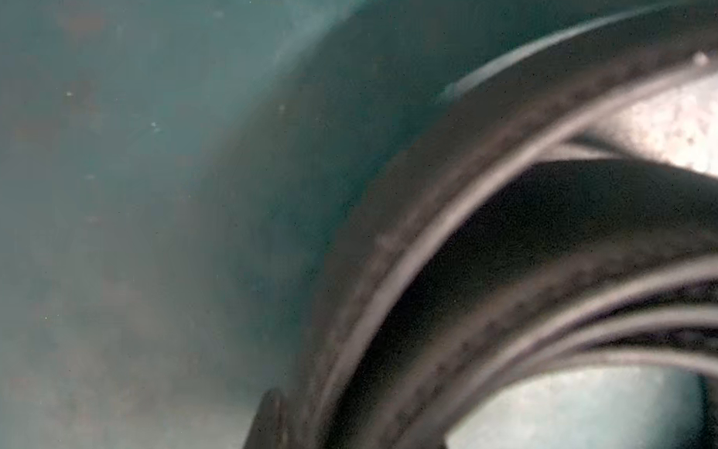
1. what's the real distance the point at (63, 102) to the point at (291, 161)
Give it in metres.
0.045 m
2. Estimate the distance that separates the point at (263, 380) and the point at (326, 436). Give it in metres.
0.034 m
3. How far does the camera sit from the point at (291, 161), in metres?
0.097 m
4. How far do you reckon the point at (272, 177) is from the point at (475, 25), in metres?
0.045 m
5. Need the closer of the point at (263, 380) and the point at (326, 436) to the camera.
the point at (326, 436)
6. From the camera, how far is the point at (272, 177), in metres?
0.098 m
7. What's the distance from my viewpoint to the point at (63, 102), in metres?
0.093 m
